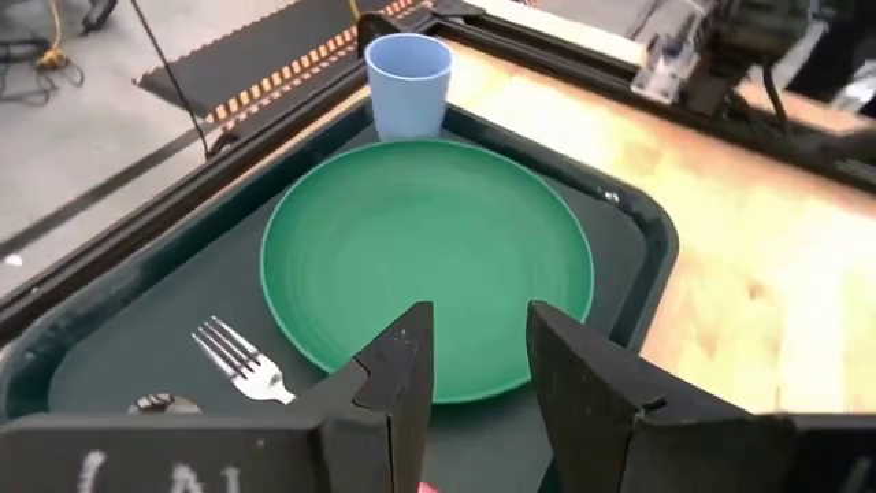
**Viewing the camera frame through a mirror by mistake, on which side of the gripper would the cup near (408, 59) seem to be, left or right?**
right

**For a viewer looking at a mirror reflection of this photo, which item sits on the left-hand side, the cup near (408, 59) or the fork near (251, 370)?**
the cup

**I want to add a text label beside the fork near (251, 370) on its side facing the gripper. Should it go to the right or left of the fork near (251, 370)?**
right

